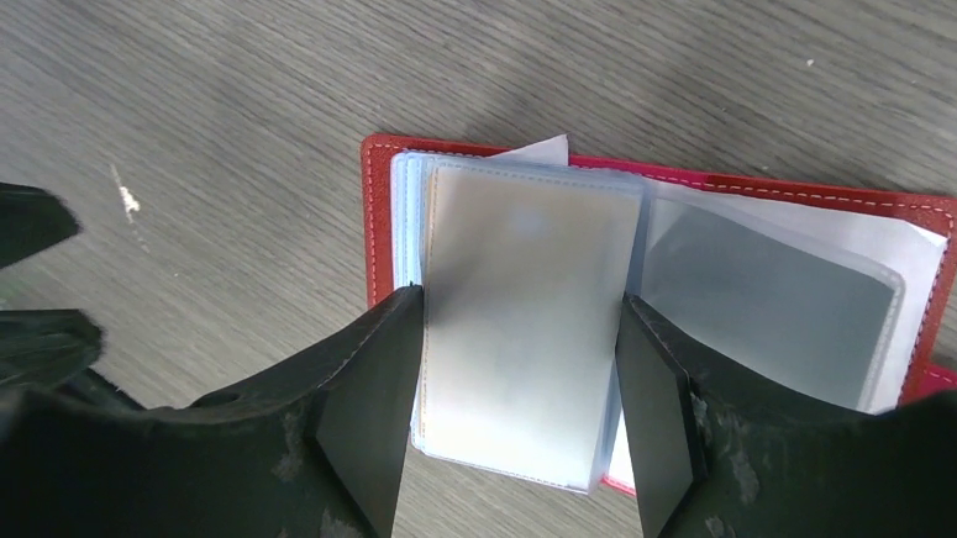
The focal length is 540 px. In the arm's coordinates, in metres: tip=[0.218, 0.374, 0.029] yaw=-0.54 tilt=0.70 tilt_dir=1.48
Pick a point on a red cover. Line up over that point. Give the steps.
Red cover: pixel (940, 214)
Spot straight below the gripper: (515, 304)
Gap right in the image ≈ 0.100 m
Gap up in the image ≈ 0.032 m
Image right, in the arm's axes = (cos(yaw), sin(yaw)) = (cos(-0.54), sin(-0.54)) = (0.858, -0.514)
Image up, in the arm's axes = (-sin(yaw), cos(yaw)) = (0.514, 0.858)
Move = gap right × image right + gap up × image up = 0.100 × (0.858, -0.514) + 0.032 × (0.514, 0.858) = (0.102, -0.024) m
New position = tip + move = (0.218, 0.374) + (0.102, -0.024) = (0.320, 0.350) m
Distance to move = √(0.102² + (-0.024)²) = 0.105 m
Lined up before the move (within 0.02 m)? 0.105 ≥ 0.02, so no
